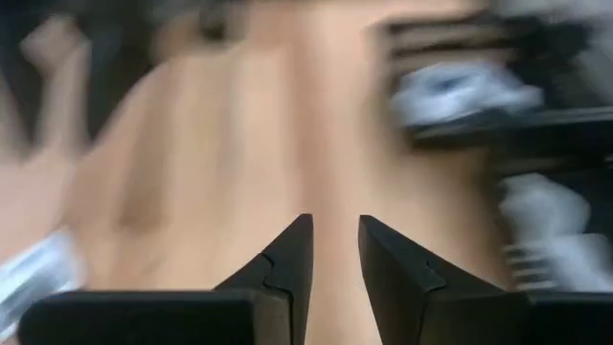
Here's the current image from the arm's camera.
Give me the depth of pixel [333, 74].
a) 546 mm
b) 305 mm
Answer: b)
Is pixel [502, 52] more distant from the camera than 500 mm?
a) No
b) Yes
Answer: a)
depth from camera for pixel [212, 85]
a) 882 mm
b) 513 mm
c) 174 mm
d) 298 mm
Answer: d)
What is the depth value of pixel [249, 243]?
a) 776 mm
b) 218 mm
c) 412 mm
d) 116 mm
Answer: b)
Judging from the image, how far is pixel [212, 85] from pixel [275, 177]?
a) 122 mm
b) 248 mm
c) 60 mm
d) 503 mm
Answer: a)
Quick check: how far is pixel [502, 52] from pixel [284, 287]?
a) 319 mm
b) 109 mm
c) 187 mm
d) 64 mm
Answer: a)
